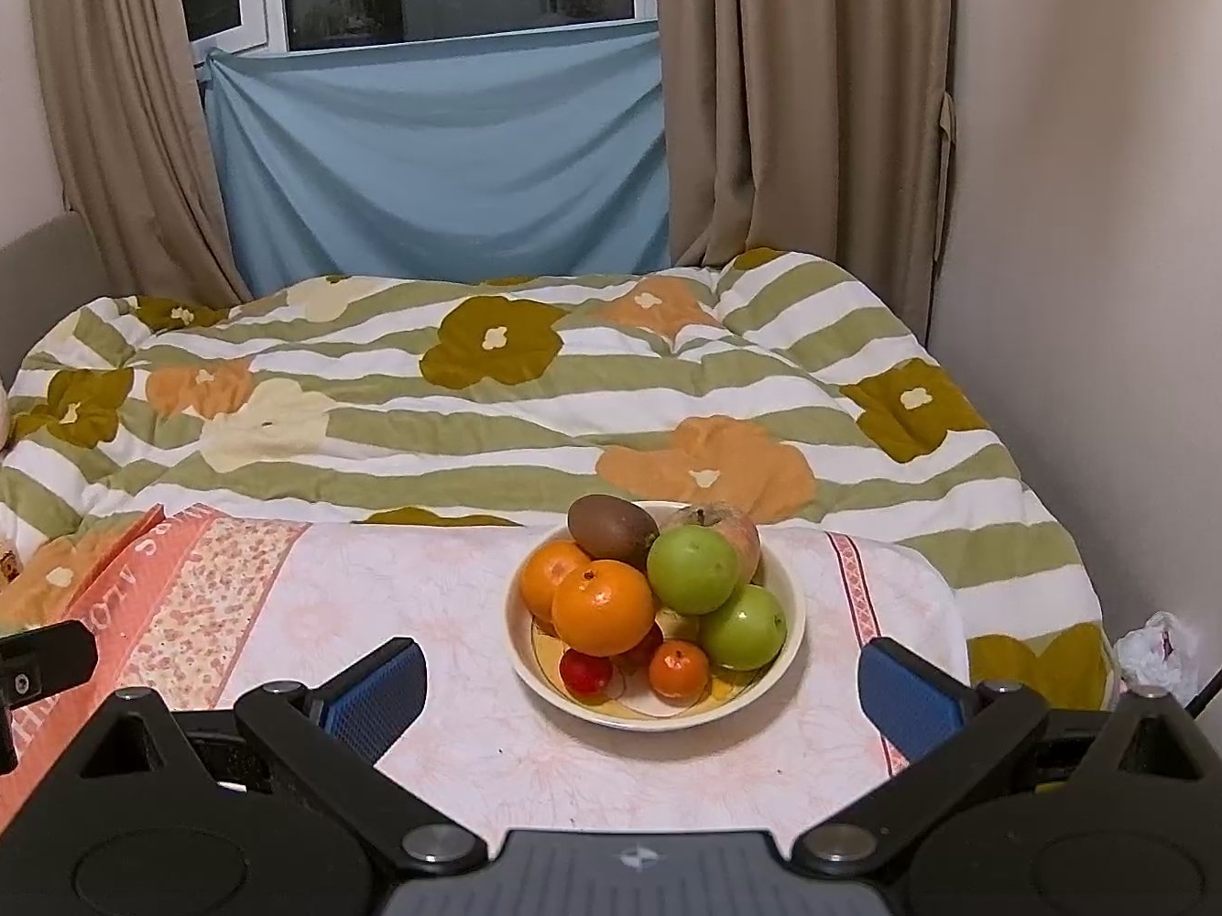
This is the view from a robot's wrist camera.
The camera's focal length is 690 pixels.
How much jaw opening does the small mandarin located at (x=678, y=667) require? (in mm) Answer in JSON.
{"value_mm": 38}
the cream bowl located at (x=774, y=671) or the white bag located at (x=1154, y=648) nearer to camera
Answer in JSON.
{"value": "cream bowl"}
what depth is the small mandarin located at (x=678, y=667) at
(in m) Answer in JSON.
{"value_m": 0.393}
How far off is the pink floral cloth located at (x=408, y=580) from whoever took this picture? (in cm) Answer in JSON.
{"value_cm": 49.8}
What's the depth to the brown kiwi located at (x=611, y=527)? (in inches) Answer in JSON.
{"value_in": 16.9}
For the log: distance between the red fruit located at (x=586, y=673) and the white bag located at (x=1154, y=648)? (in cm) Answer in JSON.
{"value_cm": 78.2}
